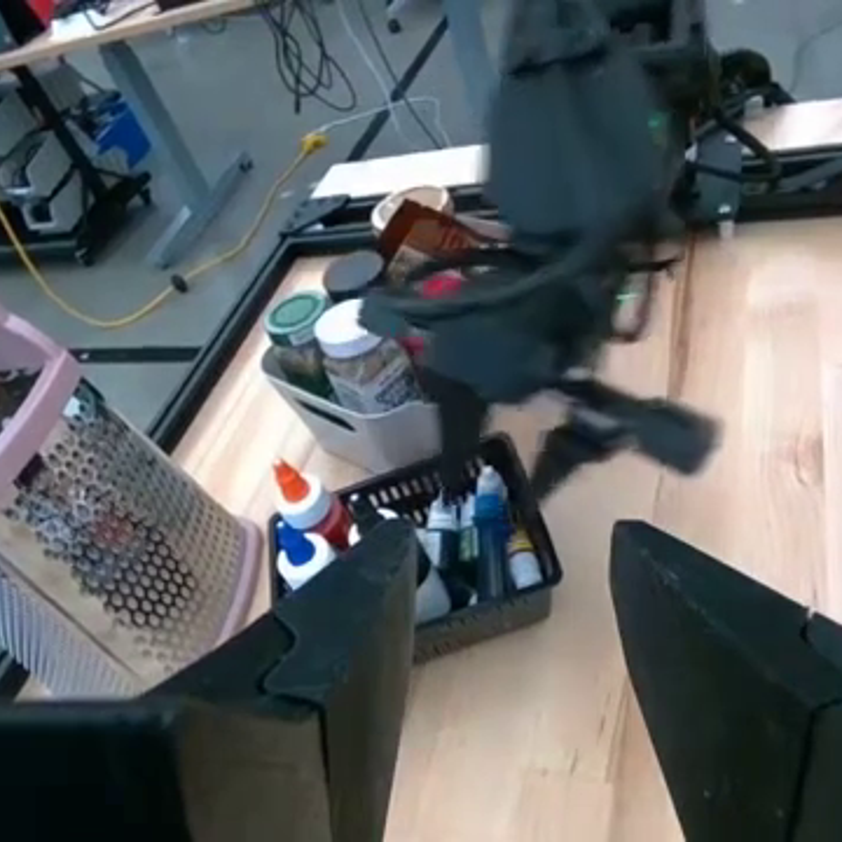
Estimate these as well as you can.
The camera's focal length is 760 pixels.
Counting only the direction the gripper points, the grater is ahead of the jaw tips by 231 mm.
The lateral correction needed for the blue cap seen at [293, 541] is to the left.
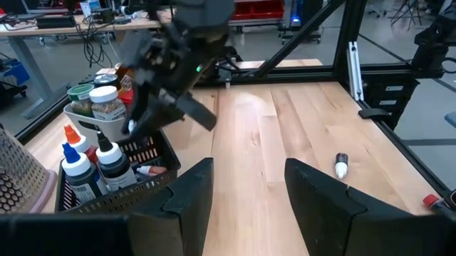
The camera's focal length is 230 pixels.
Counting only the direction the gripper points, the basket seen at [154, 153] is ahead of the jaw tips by 270 mm.
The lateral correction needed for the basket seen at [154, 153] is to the left.
